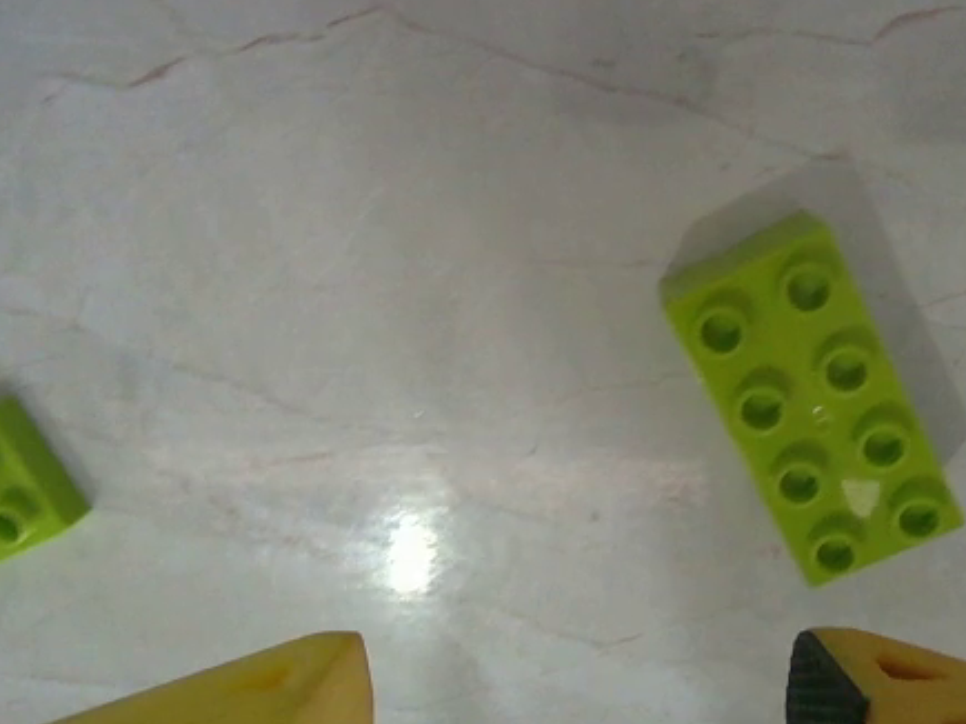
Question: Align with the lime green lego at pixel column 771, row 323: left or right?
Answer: right

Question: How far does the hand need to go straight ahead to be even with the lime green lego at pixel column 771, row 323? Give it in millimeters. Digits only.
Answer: 71

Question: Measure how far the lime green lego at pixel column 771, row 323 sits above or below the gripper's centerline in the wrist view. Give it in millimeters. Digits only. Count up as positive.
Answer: 9

